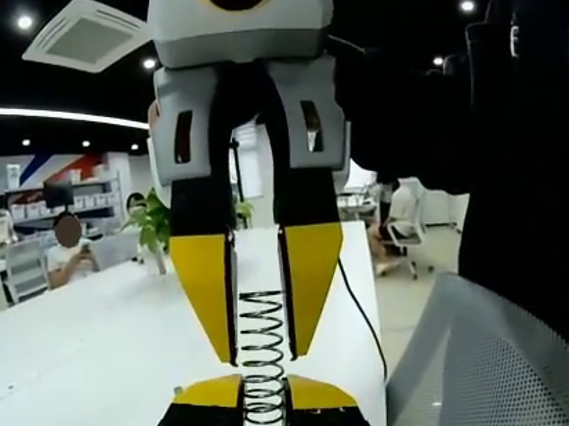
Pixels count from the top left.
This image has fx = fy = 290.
Does the spot at <91, 71> fall at a range of less than 4100 mm from the camera? Yes
Between the spot at <102, 50> and the spot at <409, 258>, how far is it? Taking depth into account, the spot at <409, 258> and the spot at <102, 50> are 3952 mm apart.
distance from camera to the spot at <305, 252>? The spot at <305, 252> appears at a camera distance of 100 mm.
Say the depth of the spot at <460, 294>. The range from the camera to the spot at <460, 294> is 266 mm.
Looking from the camera, how much further away is the spot at <184, 324> than the spot at <299, 368>? The distance from the camera to the spot at <184, 324> exceeds that to the spot at <299, 368> by 193 mm.
